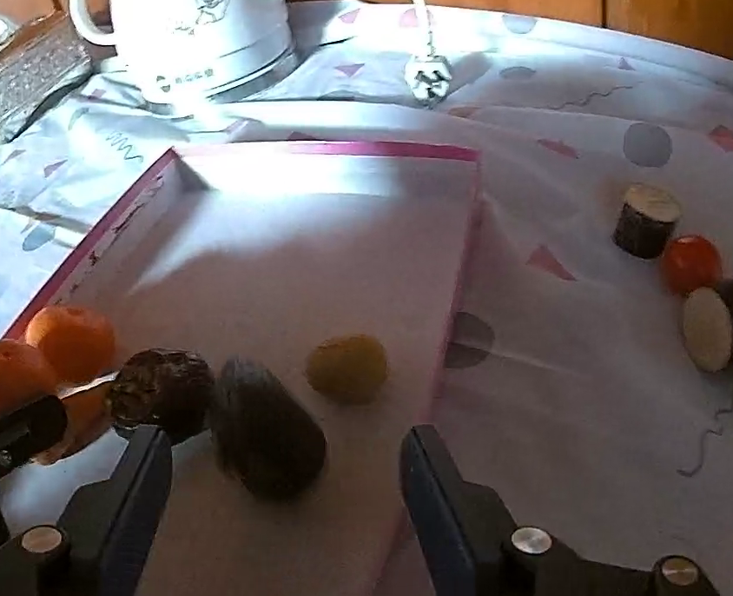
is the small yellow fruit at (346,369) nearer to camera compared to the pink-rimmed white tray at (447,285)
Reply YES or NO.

YES

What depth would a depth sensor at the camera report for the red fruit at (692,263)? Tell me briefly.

Roughly 0.212 m.

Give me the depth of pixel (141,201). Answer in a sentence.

Pixel (141,201) sits about 0.286 m away.

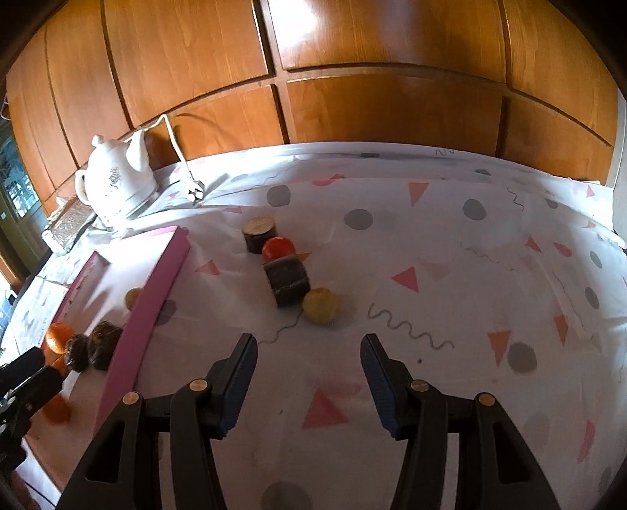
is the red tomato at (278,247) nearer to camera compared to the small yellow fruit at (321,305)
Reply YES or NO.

NO

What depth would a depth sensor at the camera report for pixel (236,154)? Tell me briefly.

Roughly 0.380 m.

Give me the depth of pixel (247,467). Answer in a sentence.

Pixel (247,467) sits about 0.104 m away.

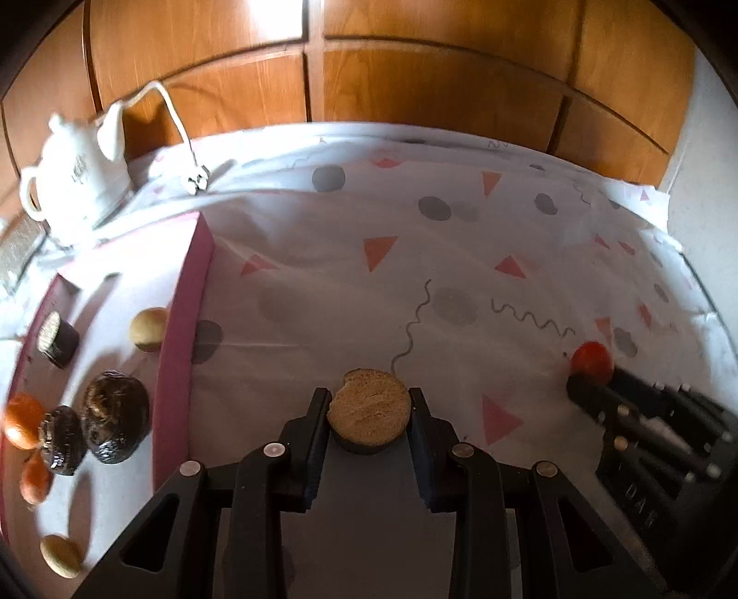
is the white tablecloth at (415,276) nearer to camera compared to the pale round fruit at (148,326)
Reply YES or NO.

NO

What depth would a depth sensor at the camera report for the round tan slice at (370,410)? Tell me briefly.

Roughly 0.102 m.

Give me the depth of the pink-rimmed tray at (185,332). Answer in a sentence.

The pink-rimmed tray at (185,332) sits about 0.125 m away.

